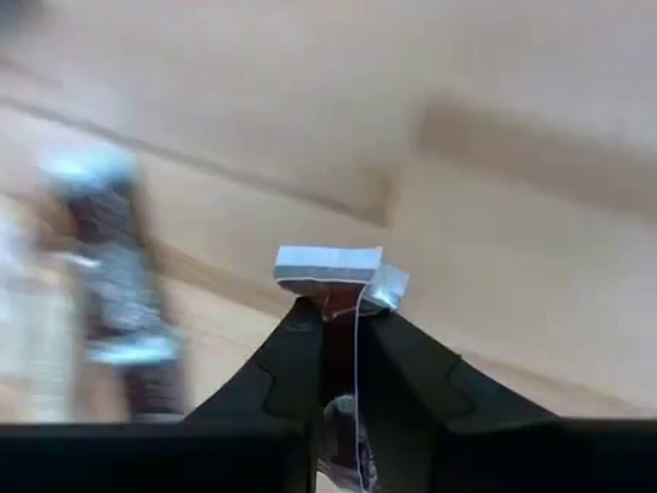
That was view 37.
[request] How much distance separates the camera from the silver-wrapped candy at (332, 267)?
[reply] 102 millimeters.
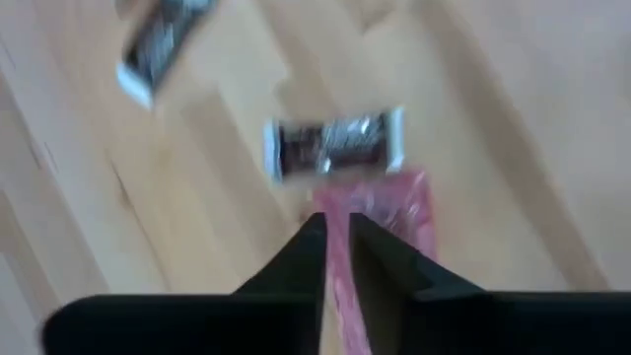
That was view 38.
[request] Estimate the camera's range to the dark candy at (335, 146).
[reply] 175 millimeters.
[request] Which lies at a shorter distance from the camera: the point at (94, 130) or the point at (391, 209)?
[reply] The point at (391, 209).
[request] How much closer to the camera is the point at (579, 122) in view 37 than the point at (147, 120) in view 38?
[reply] 53 millimeters.
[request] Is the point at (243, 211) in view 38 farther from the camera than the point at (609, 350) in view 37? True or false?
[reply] True.
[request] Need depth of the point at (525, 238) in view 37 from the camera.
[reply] 155 millimeters.
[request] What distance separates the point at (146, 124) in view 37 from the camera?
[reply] 173 millimeters.
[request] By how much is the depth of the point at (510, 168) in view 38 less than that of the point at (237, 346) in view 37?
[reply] 24 millimeters.
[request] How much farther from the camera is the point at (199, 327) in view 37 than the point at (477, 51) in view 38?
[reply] 27 millimeters.
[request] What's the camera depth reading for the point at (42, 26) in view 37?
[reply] 174 millimeters.
